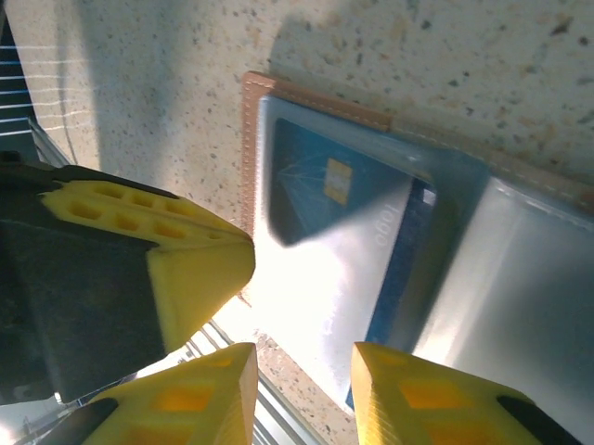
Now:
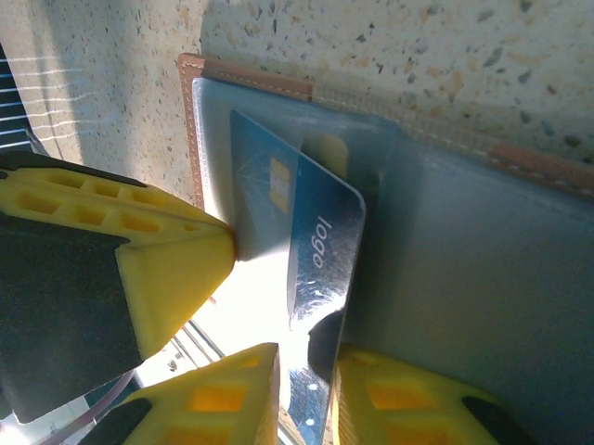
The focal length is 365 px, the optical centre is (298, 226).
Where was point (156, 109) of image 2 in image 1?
[203, 118]
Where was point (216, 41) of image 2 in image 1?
[288, 63]
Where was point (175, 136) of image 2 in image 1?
[223, 145]
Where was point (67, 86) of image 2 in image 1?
[92, 83]
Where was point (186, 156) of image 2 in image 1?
[232, 165]
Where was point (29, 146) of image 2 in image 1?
[30, 135]
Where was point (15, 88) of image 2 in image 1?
[22, 76]
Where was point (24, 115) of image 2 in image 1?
[29, 103]
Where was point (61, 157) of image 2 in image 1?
[71, 150]
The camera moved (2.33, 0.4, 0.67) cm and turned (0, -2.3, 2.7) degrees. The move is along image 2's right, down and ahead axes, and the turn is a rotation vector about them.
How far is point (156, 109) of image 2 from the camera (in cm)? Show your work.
Match in image 1: (203, 118)
Lens distortion: small
With the camera's turn undone = (203, 118) rotated by (0, 2.3, -2.7) degrees = (214, 123)
Parallax in x = 214 − 156 = 58 px
Pixels from centre = 214 − 298 = -84 px
Depth = (focal length × move right − pixels from centre × move ahead) ÷ parallax = (365 × 2.33 − (-84) × 0.67) ÷ 58 = (850.45 − (-56.28)) ÷ 58 = 906.73 ÷ 58 = 15.6 cm
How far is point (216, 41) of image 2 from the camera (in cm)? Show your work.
Match in image 1: (288, 63)
Lens distortion: small
With the camera's turn undone = (288, 63) rotated by (0, 2.3, -2.7) degrees = (295, 63)
Parallax in x = 295 − 216 = 79 px
Pixels from centre = 295 − 298 = -3 px
Depth = (focal length × move right − pixels from centre × move ahead) ÷ parallax = (365 × 2.33 − (-3) × 0.67) ÷ 79 = (850.45 − (-2.01)) ÷ 79 = 852.46 ÷ 79 = 10.8 cm
